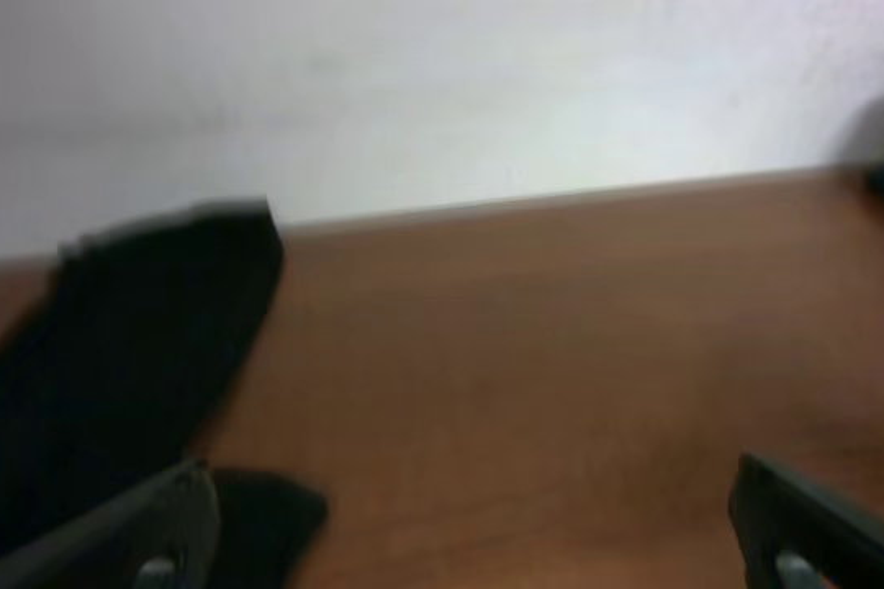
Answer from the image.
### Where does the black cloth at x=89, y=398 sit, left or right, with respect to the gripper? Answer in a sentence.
To reach the black cloth at x=89, y=398, the hand has to go left.

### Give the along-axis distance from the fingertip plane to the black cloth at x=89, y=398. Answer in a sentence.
The remaining forward travel before the fingers are even with the black cloth at x=89, y=398 is 24.5 cm.

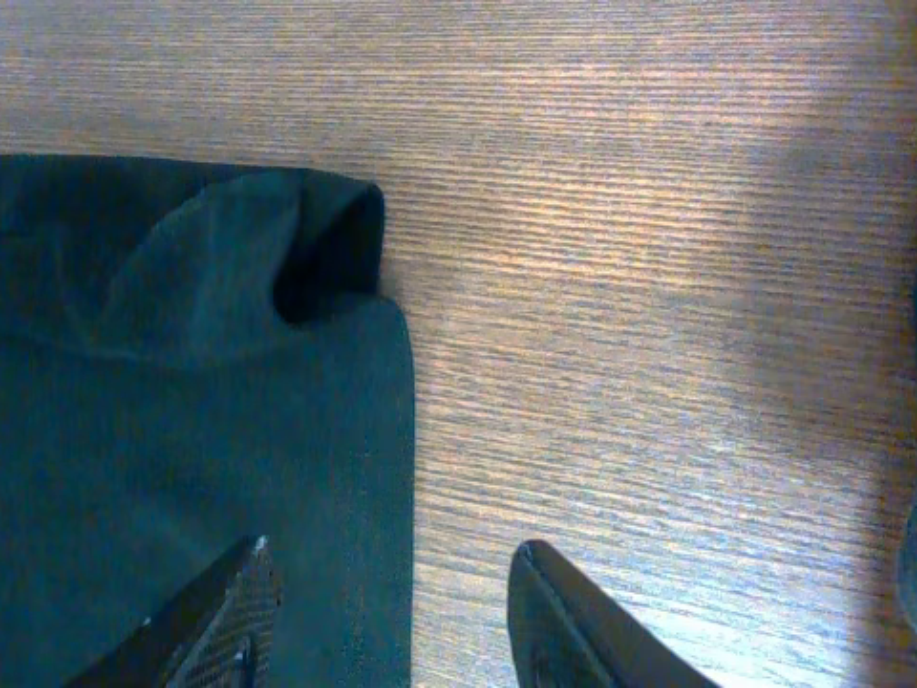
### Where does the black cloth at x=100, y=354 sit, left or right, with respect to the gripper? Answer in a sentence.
To reach the black cloth at x=100, y=354, the hand has to go left.

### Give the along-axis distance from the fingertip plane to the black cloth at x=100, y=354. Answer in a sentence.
The remaining forward travel before the fingers are even with the black cloth at x=100, y=354 is 11.6 cm.

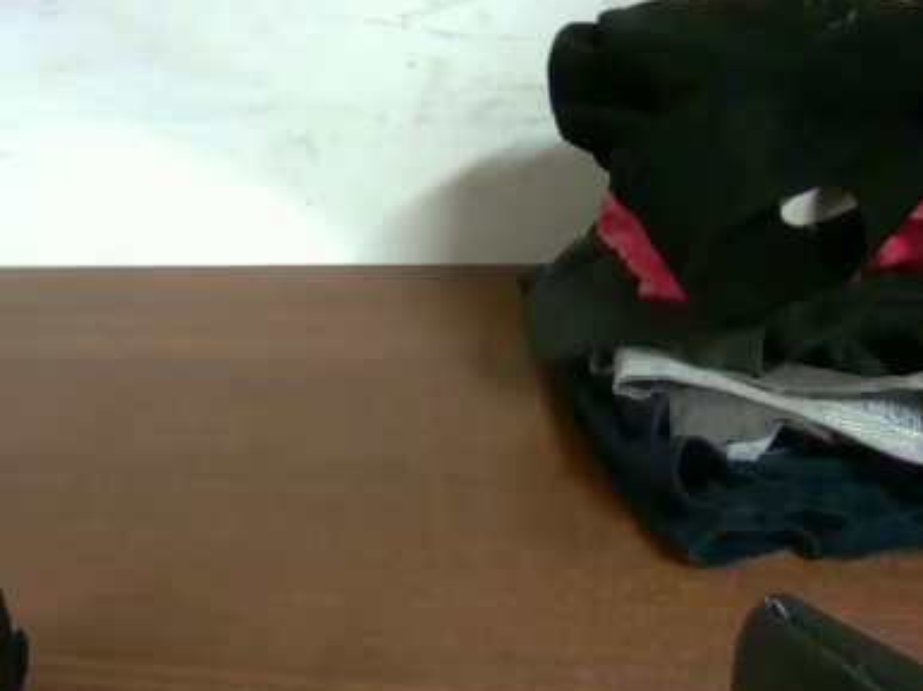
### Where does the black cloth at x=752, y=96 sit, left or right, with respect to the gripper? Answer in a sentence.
To reach the black cloth at x=752, y=96, the hand has to go right.

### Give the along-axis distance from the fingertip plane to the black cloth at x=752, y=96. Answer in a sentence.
The remaining forward travel before the fingers are even with the black cloth at x=752, y=96 is 27.0 cm.

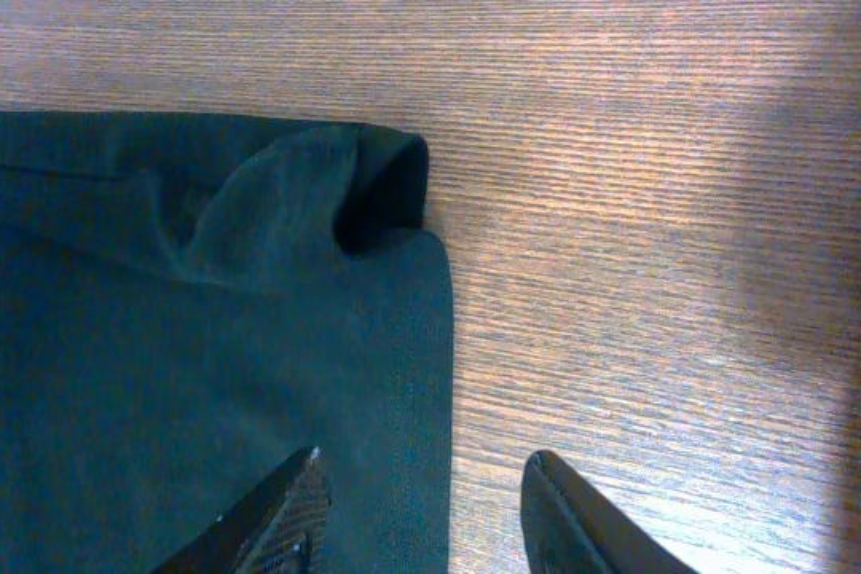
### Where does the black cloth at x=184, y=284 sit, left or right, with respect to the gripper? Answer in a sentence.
To reach the black cloth at x=184, y=284, the hand has to go left.

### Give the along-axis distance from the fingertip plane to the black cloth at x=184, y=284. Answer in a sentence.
The remaining forward travel before the fingers are even with the black cloth at x=184, y=284 is 11.8 cm.

